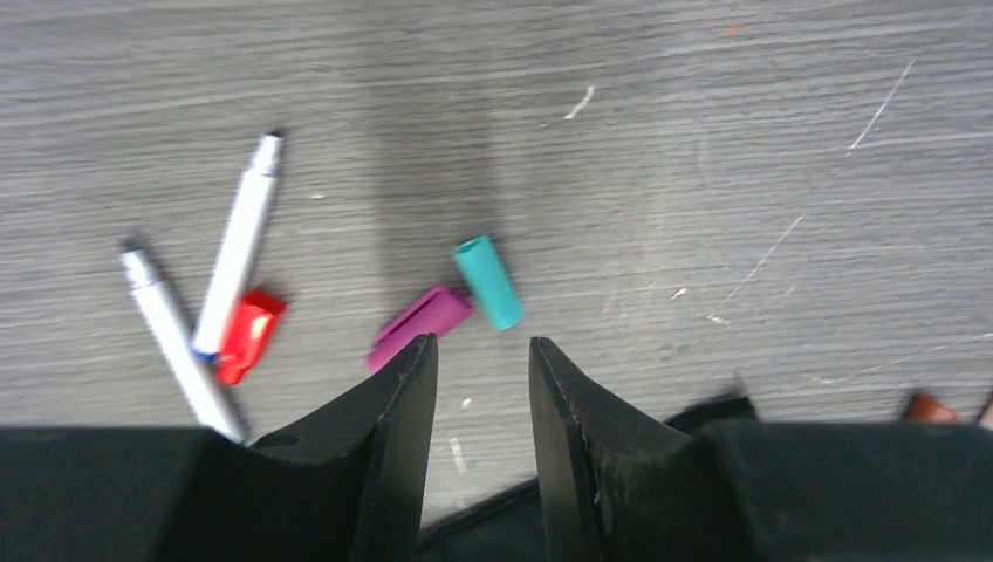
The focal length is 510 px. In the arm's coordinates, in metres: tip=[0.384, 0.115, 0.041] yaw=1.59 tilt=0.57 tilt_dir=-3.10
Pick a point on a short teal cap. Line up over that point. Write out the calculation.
Short teal cap: pixel (488, 281)
Spot straight below the gripper: (481, 318)
Offset right in the image ~ 0.002 m
Offset up in the image ~ 0.014 m
Image right, in the arm's axes = (cos(yaw), sin(yaw)) = (cos(1.59), sin(1.59)) = (-0.019, 1.000)
Image up, in the arm's axes = (-sin(yaw), cos(yaw)) = (-1.000, -0.019)
Move = offset right * image right + offset up * image up = 0.002 * (-0.019, 1.000) + 0.014 * (-1.000, -0.019) = (-0.014, 0.002) m
Goal = tip + move = (0.384, 0.115) + (-0.014, 0.002) = (0.370, 0.117) m
Length of the move = sqrt((-0.014)**2 + 0.002**2) = 0.014 m
Lined up to begin with (within 0.02 m)? 0.014 < 0.02, so yes
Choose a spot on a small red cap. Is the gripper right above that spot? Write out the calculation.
Small red cap: pixel (250, 334)
Spot straight below the gripper: (481, 318)
Offset right in the image ~ -0.077 m
Offset up in the image ~ -0.005 m
Image right, in the arm's axes = (cos(yaw), sin(yaw)) = (cos(1.59), sin(1.59)) = (-0.019, 1.000)
Image up, in the arm's axes = (-sin(yaw), cos(yaw)) = (-1.000, -0.019)
Move = offset right * image right + offset up * image up = -0.077 * (-0.019, 1.000) + (-0.005) * (-1.000, -0.019) = (0.006, -0.077) m
Goal = tip + move = (0.384, 0.115) + (0.006, -0.077) = (0.390, 0.038) m
Length of the move = sqrt(0.006**2 + (-0.077)**2) = 0.077 m
Lined up (within 0.02 m)? 0.077 >= 0.02, so no
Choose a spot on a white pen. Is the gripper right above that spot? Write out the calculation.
White pen: pixel (238, 272)
Spot straight below the gripper: (481, 318)
Offset right in the image ~ -0.080 m
Offset up in the image ~ 0.017 m
Image right, in the arm's axes = (cos(yaw), sin(yaw)) = (cos(1.59), sin(1.59)) = (-0.019, 1.000)
Image up, in the arm's axes = (-sin(yaw), cos(yaw)) = (-1.000, -0.019)
Move = offset right * image right + offset up * image up = -0.080 * (-0.019, 1.000) + 0.017 * (-1.000, -0.019) = (-0.015, -0.080) m
Goal = tip + move = (0.384, 0.115) + (-0.015, -0.080) = (0.369, 0.035) m
Length of the move = sqrt((-0.015)**2 + (-0.080)**2) = 0.081 m
Lined up (within 0.02 m)? 0.081 >= 0.02, so no
